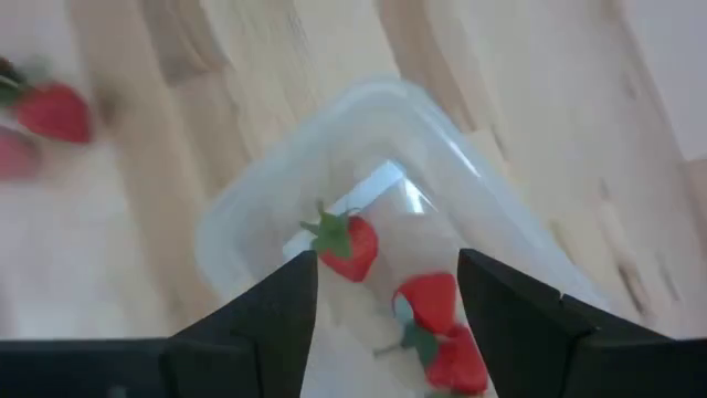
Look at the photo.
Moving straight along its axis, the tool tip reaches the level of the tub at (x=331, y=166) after 10.7 cm.
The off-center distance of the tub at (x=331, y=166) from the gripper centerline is 2.4 cm to the left.
